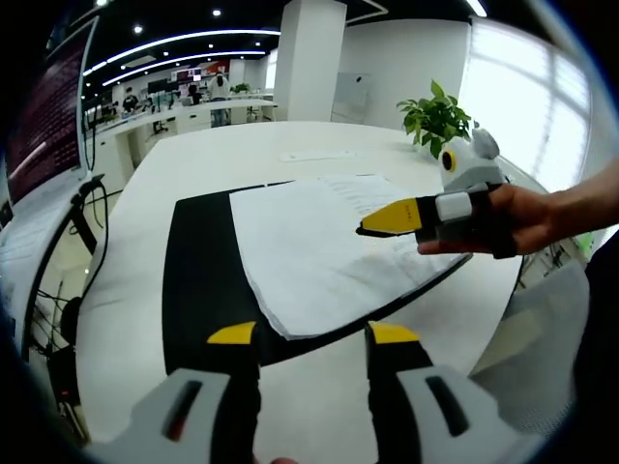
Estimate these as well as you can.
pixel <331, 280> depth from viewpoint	0.233 meters.
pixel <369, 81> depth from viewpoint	2.423 meters.
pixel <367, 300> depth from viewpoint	0.214 meters.
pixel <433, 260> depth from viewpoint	0.267 meters.
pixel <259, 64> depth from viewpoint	5.085 meters.
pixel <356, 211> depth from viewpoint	0.347 meters.
